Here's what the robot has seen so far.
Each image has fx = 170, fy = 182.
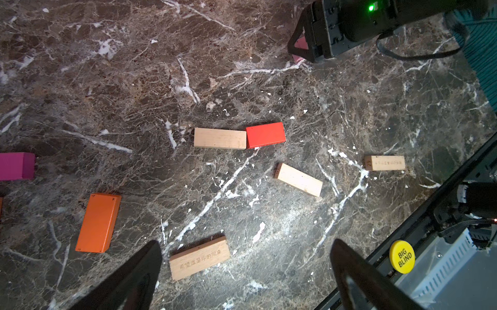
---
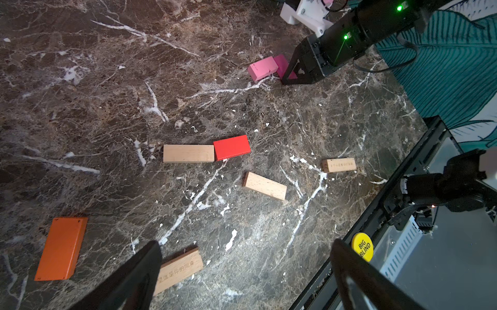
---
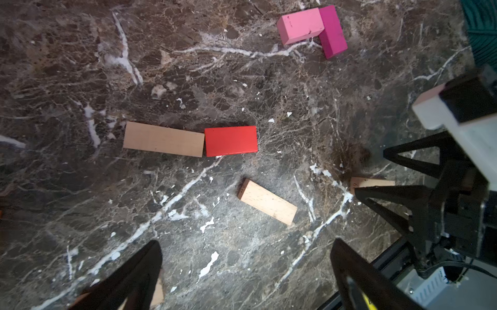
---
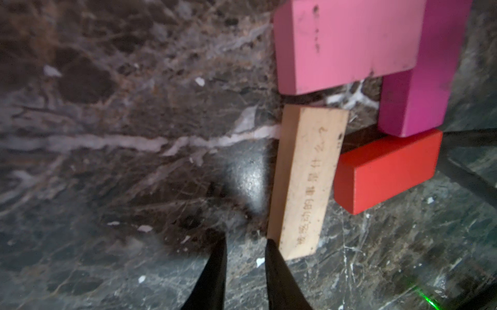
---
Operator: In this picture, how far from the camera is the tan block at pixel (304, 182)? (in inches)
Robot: about 3.2 inches
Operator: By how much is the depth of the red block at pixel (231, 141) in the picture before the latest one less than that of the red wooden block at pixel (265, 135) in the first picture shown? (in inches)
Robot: 2.7 inches
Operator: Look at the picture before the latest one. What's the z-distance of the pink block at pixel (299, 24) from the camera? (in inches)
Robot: about 8.9 inches
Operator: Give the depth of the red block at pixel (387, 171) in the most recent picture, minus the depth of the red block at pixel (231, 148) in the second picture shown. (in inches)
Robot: -7.8 inches
